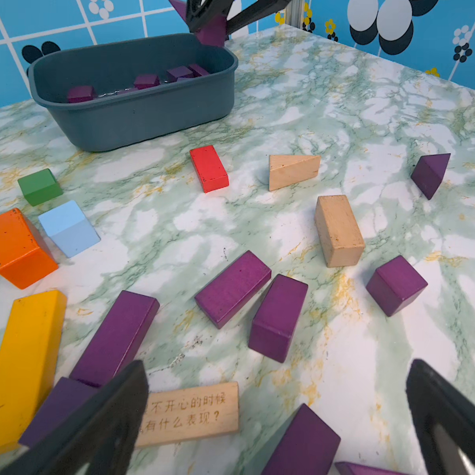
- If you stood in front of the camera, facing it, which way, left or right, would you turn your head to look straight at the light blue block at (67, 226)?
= right
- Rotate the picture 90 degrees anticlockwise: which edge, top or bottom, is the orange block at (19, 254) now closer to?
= bottom
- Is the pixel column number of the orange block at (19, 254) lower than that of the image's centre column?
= yes
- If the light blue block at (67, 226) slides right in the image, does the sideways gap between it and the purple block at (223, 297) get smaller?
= yes
